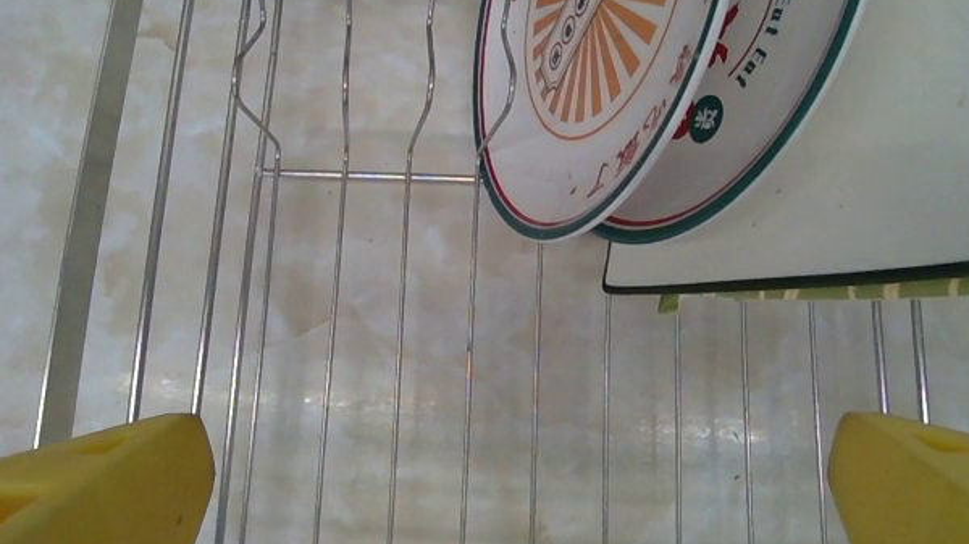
If this photo were printed as a transparency, would the dish rack at (672, 464) appear on the left or right when viewed face-down?

left

Would cropping away the right half of this picture keep the part of the dish rack at (672, 464) in view?

no

